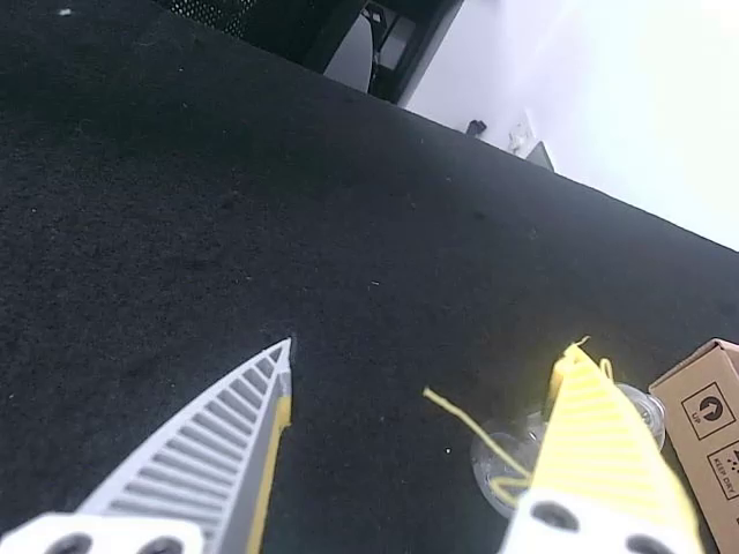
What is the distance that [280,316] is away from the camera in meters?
0.23

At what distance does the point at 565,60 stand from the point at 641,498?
1566 millimetres

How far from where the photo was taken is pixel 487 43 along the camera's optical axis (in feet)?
5.34

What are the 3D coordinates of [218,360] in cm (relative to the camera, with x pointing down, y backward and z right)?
(3.6, -20.8, -5.4)

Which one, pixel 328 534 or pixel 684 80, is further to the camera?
pixel 684 80

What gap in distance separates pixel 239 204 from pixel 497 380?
0.523ft

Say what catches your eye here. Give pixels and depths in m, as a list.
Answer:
- black tabletop [289,196]: 0.290 m

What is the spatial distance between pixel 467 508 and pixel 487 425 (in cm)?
4.4

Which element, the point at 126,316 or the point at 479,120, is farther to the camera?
the point at 479,120

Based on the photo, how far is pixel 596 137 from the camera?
3.997 feet

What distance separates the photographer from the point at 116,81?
29.2 centimetres

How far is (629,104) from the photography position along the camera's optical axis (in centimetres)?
113.5

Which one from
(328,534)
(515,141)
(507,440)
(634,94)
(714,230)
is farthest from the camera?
(515,141)

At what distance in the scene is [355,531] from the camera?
18.8 cm

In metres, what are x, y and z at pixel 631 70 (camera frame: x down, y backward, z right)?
(-0.440, -1.157, 0.606)

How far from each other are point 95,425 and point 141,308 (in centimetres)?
5.0

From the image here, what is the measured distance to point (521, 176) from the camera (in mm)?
427

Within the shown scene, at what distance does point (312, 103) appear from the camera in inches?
14.33
